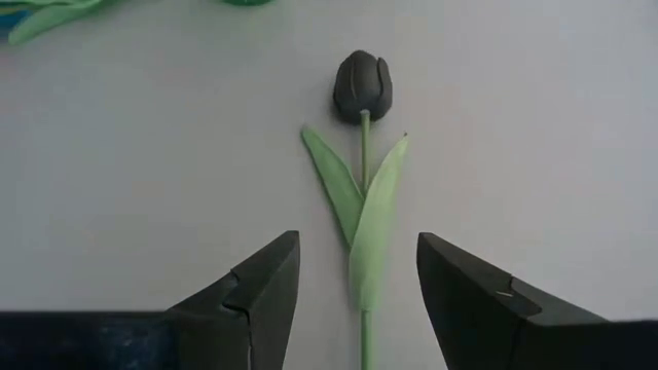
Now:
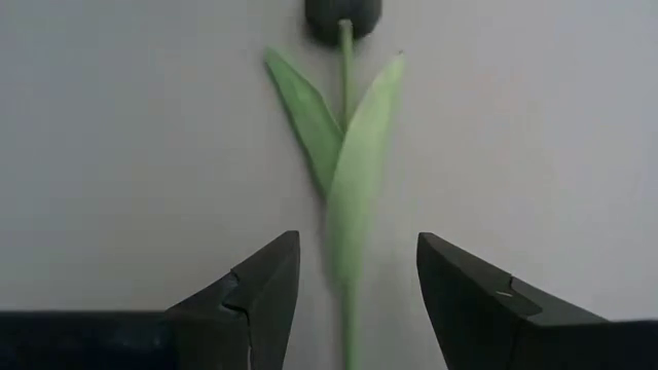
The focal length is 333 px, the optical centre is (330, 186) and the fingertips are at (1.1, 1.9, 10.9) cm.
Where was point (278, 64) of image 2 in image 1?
[313, 140]
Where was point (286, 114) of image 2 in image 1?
[318, 177]
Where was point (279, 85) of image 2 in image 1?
[313, 155]
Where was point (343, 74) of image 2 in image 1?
[363, 150]
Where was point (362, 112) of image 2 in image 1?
[377, 181]
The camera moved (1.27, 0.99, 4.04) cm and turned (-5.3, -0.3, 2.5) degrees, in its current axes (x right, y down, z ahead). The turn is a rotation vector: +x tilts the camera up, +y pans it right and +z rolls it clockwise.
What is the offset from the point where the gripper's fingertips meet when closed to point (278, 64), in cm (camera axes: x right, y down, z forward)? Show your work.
Same point in image 1: (313, 140)
Lens distortion: small
With the camera's turn undone = (313, 140) rotated by (5.3, 0.3, -2.5) degrees = (312, 109)
Parallax in y = 109 − 64 = 45 px
Pixels from centre = 109 − 186 = -77 px
Depth = (focal length × move down − pixels from centre × move ahead) ÷ parallax = (333 × 0.99 − (-77) × 4.04) ÷ 45 = (329.67 − (-311.08)) ÷ 45 = 640.75 ÷ 45 = 14.2 cm
Right of the camera = (x − centre x) × depth ÷ focal length = (278 − 330) × 14.2 ÷ 333 = -2.2 cm
Down from the camera = (y − centre y) × depth ÷ focal length = (64 − 186) × 14.2 ÷ 333 = -5.2 cm
Offset = (right, down, depth) − fingertips = (-2.2, -5.2, 14.2) − (1.1, 1.9, 10.9) = (-3.3, -7.1, 3.3) cm
Between the fingers? no
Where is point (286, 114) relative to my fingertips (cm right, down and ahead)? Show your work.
Same point in image 1: (318, 177)
Lens distortion: small
With the camera's turn undone = (318, 177) rotated by (5.3, 0.3, -2.5) degrees = (319, 147)
Parallax in x = 319 − 286 = 33 px
Pixels from centre = 319 − 330 = -11 px
Depth = (focal length × move right − pixels from centre × move ahead) ÷ parallax = (333 × 1.27 − (-11) × 4.04) ÷ 33 = (422.91 − (-44.44)) ÷ 33 = 467.35 ÷ 33 = 14.2 cm
Right of the camera = (x − centre x) × depth ÷ focal length = (286 − 330) × 14.2 ÷ 333 = -1.9 cm
Down from the camera = (y − centre y) × depth ÷ focal length = (114 − 186) × 14.2 ÷ 333 = -3.1 cm
Offset = (right, down, depth) − fingertips = (-1.9, -3.1, 14.2) − (1.1, 1.9, 10.9) = (-3.0, -5.0, 3.3) cm
Between the fingers? no
